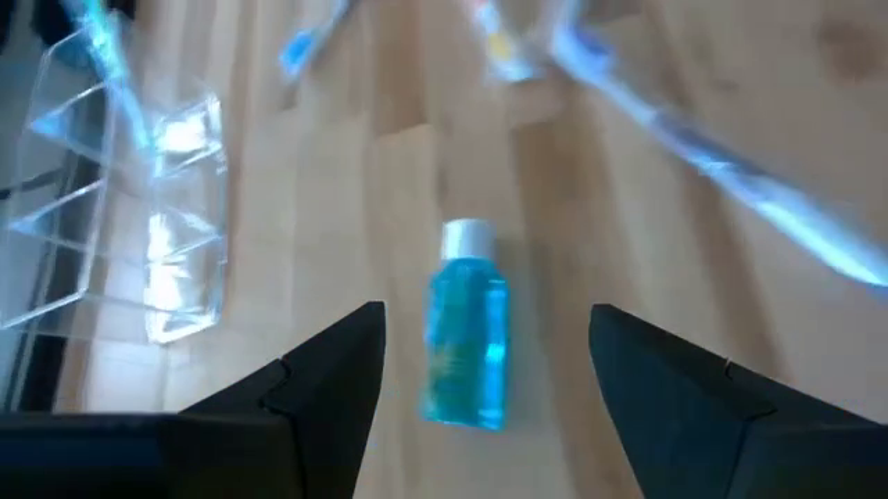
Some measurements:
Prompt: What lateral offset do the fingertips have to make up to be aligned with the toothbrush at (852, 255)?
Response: 14.0 centimeters right.

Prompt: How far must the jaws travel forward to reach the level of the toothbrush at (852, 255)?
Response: About 5.8 centimeters.

